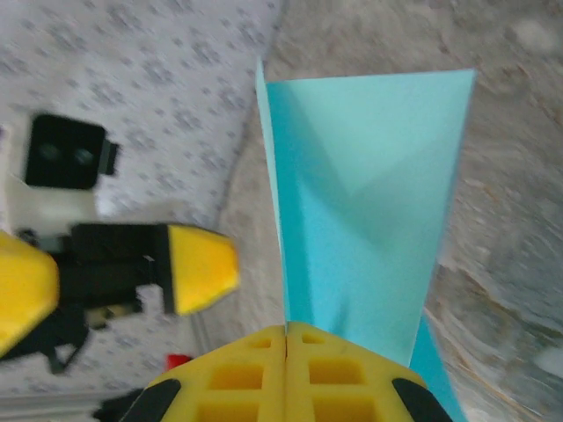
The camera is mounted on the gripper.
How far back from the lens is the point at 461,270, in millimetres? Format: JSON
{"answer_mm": 209}
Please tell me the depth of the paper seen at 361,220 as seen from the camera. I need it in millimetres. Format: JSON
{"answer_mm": 119}
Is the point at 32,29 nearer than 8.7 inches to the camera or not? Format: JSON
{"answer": false}
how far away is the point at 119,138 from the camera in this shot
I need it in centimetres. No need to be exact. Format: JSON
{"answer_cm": 56}
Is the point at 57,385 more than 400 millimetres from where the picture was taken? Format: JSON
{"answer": true}
